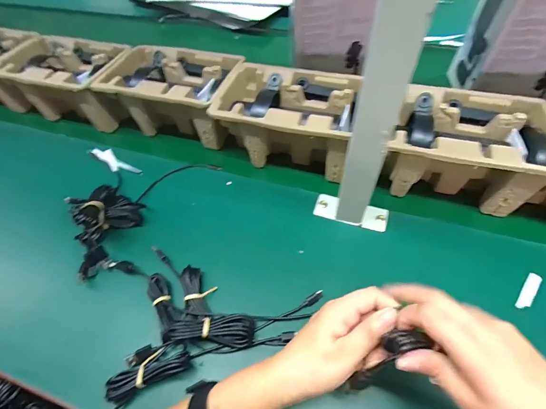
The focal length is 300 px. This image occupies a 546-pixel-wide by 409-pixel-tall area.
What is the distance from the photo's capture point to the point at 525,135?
39.5cm

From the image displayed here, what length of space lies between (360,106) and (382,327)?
19.7 cm

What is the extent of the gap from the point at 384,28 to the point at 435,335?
23.2 cm

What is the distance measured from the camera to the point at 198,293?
0.367 m

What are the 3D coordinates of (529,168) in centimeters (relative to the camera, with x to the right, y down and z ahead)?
(29.6, -4.2, 34.9)

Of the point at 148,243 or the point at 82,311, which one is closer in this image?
the point at 148,243

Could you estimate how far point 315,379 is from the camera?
0.228 m

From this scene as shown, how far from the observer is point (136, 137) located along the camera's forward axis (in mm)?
579

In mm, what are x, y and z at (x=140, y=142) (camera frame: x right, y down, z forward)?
(-250, -117, 567)

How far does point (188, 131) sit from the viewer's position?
1.864ft

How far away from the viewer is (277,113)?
428 mm

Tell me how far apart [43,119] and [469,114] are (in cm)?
78.6

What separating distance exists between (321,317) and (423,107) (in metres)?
0.350

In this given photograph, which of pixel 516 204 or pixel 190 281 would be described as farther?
pixel 516 204

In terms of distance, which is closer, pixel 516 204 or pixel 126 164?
pixel 516 204

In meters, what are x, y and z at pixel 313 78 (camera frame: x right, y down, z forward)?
(0.064, -0.199, 0.477)

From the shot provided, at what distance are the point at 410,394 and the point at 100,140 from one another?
0.692 meters

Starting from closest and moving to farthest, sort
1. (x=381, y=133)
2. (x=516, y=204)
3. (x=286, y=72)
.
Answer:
(x=381, y=133) → (x=516, y=204) → (x=286, y=72)

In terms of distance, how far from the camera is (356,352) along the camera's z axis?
234 millimetres

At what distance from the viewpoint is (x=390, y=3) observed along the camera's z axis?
224 mm

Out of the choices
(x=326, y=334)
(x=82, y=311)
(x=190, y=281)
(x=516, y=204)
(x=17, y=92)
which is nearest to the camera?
(x=326, y=334)

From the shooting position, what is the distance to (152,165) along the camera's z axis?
0.519 meters

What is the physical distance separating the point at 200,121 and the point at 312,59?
0.751 ft
